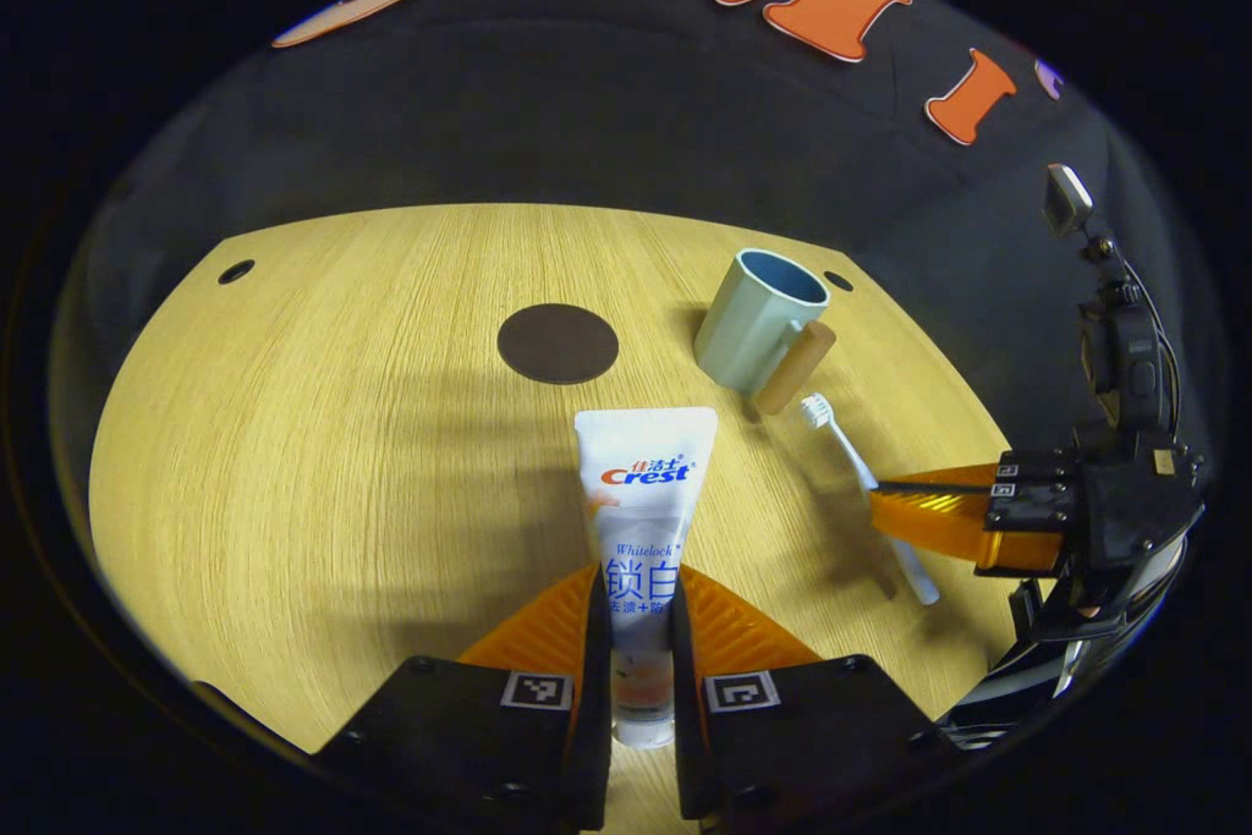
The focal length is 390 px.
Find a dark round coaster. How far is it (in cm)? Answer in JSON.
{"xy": [558, 344], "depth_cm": 26.6}
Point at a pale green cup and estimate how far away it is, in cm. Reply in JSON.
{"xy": [769, 301], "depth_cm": 22.0}
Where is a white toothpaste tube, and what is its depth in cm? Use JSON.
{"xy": [644, 448], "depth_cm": 11.8}
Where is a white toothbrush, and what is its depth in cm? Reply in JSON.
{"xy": [813, 408], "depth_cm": 20.6}
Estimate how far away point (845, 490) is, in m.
0.239
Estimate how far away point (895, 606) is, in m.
0.185
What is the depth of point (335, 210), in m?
0.327
